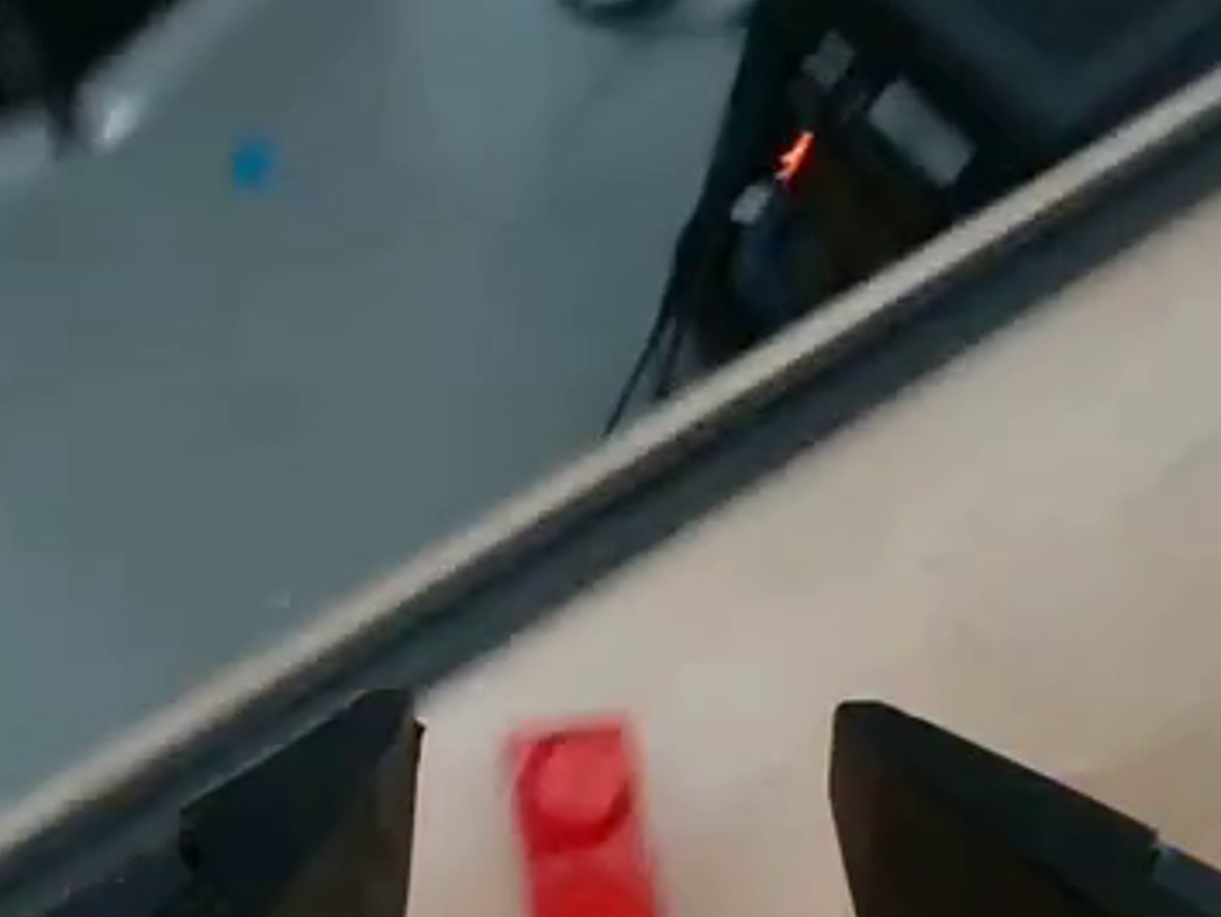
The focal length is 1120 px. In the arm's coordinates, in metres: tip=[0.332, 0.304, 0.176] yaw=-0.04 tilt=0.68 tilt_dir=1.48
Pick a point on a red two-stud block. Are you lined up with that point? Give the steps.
Red two-stud block: at (591, 877)
Where the gripper would land if lowered straight down: (534, 881)
Gap right in the image ≈ 0.013 m
Gap up in the image ≈ 0.001 m
Image right, in the arm's axes = (cos(yaw), sin(yaw)) = (cos(-0.04), sin(-0.04)) = (0.999, -0.040)
Image up, in the arm's axes = (-sin(yaw), cos(yaw)) = (0.040, 0.999)
Move = gap right · image right + gap up · image up = 0.013 · (0.999, -0.040) + 0.001 · (0.040, 0.999) = (0.013, 0.000) m
Goal = tip + move = (0.332, 0.304) + (0.013, 0.000) = (0.345, 0.304) m
Length of the move = √(0.013² + 0.000²) = 0.013 m
Lined up (within 0.02 m)? 0.013 < 0.02, so yes
